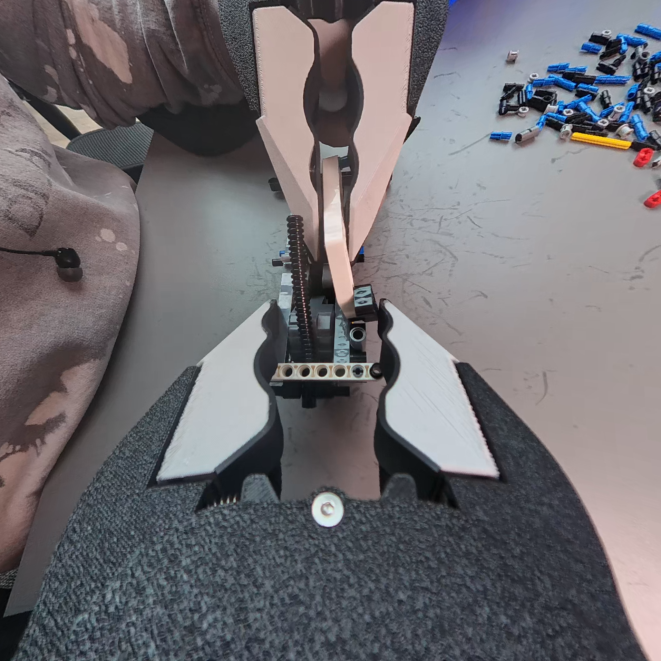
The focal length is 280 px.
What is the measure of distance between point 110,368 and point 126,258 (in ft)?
0.281

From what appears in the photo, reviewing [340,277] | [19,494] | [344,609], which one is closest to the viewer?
[344,609]

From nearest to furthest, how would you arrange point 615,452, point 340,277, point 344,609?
point 344,609 < point 340,277 < point 615,452

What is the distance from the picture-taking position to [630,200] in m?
0.201

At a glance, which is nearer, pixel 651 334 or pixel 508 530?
pixel 508 530

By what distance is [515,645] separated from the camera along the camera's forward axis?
38 millimetres

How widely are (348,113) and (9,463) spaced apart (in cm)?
29.7

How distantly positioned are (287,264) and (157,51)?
0.222m

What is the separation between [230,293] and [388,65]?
0.166 meters

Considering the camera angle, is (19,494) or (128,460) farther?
(19,494)

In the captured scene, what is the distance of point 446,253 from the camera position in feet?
0.676

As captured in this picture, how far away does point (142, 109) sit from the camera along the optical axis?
0.265 metres

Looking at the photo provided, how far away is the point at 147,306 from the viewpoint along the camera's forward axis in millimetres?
223

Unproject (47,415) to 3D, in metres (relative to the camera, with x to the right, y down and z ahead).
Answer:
(-0.184, 0.054, 0.180)

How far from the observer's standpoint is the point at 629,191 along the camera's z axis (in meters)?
0.204

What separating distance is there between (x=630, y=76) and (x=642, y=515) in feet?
1.130

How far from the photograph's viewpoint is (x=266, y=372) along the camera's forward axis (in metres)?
0.101

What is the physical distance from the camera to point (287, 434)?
17.6 centimetres

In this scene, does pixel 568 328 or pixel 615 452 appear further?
pixel 568 328

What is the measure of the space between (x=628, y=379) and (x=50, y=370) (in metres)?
0.347

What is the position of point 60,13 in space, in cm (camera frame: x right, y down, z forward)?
(-20.4, -23.9, 20.9)

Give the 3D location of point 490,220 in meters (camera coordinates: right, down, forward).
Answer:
(0.121, -0.084, 0.211)

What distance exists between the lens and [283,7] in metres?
0.112
